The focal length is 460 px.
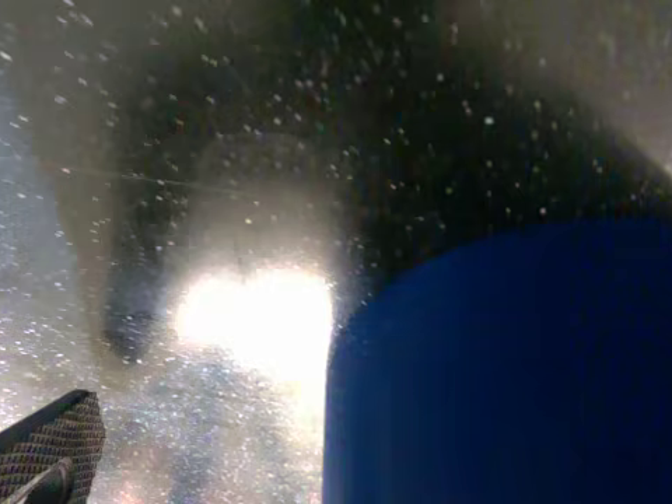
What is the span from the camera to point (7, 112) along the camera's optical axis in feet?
0.205

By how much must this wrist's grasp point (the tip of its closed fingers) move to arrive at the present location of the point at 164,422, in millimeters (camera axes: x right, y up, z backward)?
(-33, -10, -8)

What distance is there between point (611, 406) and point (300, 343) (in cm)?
5.3

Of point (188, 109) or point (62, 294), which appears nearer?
point (188, 109)

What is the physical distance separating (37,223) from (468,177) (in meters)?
0.070

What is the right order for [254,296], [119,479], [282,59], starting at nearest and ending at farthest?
[282,59]
[254,296]
[119,479]

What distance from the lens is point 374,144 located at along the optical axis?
0.065m

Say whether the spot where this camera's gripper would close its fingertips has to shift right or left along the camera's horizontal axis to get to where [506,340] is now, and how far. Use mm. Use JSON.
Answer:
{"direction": "right", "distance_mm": 30}

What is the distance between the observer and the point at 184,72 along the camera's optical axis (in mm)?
59

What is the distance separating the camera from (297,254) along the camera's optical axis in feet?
0.252

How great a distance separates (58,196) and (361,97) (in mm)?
51

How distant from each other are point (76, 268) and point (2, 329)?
0.091 ft

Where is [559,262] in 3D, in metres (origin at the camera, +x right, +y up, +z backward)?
(0.031, -0.002, -0.067)

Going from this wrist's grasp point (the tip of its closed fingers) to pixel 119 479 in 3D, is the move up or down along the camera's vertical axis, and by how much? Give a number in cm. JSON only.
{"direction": "down", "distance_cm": 3.4}

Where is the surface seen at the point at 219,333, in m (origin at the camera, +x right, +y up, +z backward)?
(-0.023, -0.016, -0.089)

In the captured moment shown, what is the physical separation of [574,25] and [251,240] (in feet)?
0.172

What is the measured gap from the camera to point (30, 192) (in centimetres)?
7.0

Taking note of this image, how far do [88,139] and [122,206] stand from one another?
0.012m

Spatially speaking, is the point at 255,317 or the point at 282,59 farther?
the point at 255,317

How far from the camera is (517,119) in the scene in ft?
0.207

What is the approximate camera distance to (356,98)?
0.201 ft

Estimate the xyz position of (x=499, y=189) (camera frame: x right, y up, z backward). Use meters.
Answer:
(0.024, 0.009, -0.069)

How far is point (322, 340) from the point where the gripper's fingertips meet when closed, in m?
0.018

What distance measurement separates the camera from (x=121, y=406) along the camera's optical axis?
0.340ft

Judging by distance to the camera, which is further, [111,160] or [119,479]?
[119,479]

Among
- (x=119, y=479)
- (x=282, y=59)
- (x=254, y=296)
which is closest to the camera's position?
(x=282, y=59)

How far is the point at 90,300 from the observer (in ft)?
0.276
